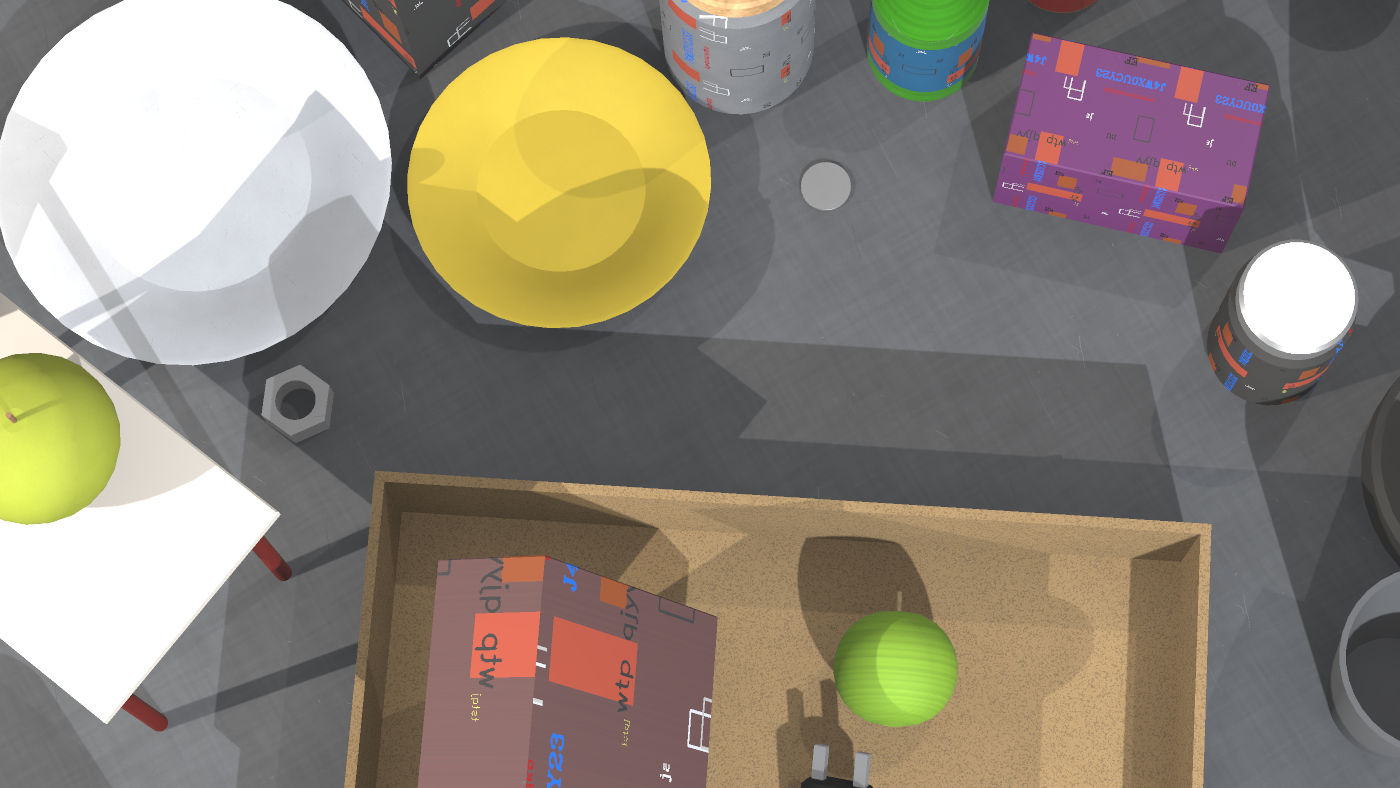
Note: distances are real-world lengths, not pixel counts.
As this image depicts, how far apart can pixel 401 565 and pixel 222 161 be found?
0.23 m

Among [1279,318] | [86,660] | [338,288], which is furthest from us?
[338,288]

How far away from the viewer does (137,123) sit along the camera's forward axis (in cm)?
160.3

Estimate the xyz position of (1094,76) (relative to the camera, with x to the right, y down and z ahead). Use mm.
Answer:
(194, -156, 1518)

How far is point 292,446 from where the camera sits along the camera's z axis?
5.133ft

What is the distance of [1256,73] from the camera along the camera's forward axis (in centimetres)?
160.0

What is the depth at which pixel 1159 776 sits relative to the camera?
151.2 cm

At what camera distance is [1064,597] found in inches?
60.39

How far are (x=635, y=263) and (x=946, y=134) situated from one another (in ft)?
0.57

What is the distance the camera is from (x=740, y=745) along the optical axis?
1.52 meters

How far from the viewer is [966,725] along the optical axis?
4.986 feet

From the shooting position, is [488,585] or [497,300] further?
[497,300]

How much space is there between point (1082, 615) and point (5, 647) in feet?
1.76

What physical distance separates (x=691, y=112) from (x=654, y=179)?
0.04 meters

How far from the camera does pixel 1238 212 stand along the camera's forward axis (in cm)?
150.8

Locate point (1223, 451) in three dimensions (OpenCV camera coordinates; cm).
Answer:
(26.3, 2.9, 155.3)

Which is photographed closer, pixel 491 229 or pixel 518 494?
pixel 518 494
